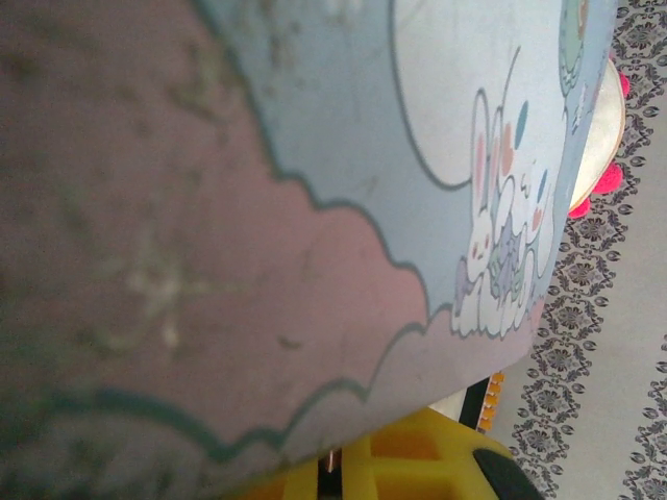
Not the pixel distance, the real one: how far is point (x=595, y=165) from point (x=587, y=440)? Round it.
Approximately 17 inches.
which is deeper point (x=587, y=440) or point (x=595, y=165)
Point (x=587, y=440) is the farther one.
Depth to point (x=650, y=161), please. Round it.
Point (x=650, y=161) sits about 19 inches away.
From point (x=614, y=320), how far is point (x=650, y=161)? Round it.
About 8 inches, straight-line.
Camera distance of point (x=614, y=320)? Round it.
Estimated at 20 inches.
